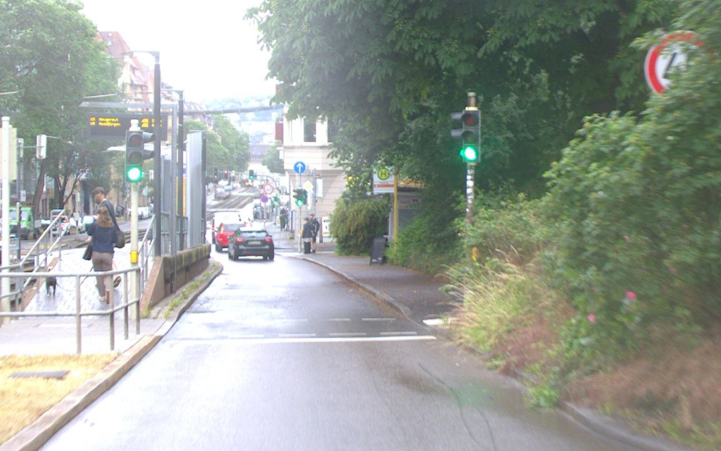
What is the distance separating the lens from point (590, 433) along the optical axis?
13.2 meters

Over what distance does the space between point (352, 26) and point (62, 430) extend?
66.5 feet

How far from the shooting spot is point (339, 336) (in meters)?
25.7

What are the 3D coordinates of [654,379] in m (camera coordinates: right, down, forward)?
(2.08, 1.08, 12.69)

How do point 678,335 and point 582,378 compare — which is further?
point 582,378

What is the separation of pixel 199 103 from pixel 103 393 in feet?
100

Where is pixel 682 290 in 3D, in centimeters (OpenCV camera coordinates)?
(213, 43, 1186)

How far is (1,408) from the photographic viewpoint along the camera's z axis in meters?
14.6

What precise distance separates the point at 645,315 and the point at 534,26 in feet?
51.4

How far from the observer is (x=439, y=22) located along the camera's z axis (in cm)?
3126

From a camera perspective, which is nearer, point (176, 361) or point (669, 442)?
point (669, 442)

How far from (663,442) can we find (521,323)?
7.81m

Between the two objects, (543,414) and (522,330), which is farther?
(522,330)

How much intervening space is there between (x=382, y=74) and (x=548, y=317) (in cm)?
1370

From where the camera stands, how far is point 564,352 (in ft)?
52.7

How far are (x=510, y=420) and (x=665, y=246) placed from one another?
258 centimetres

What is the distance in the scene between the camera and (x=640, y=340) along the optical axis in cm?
1268

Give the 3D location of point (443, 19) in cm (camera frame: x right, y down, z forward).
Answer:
(142, -348, 3070)

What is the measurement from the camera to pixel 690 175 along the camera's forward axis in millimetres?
11335

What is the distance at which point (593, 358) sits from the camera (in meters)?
14.1

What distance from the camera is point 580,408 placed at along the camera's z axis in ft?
46.1

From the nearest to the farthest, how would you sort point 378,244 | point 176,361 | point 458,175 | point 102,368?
point 102,368, point 176,361, point 458,175, point 378,244

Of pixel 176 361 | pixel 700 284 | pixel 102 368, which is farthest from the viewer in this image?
pixel 176 361
